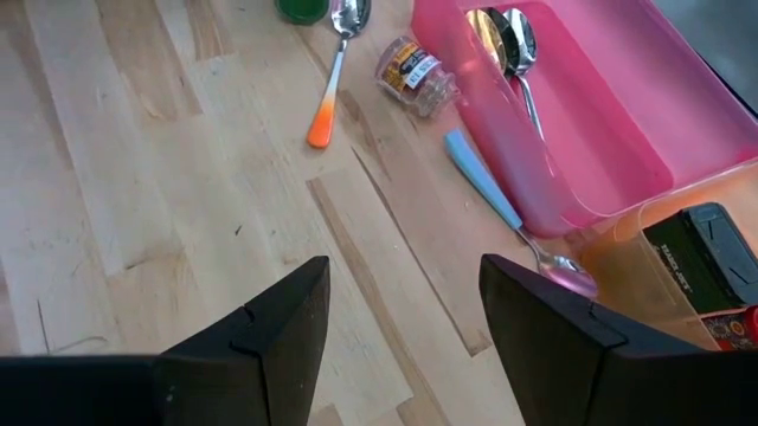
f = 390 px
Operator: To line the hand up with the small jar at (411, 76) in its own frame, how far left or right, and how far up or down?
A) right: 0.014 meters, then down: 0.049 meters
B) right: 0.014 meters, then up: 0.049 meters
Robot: B
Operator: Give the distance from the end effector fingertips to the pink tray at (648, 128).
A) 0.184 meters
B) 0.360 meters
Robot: B
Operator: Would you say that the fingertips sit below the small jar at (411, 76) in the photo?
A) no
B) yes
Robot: B
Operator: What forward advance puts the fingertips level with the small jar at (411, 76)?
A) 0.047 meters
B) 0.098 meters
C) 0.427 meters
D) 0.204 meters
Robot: D
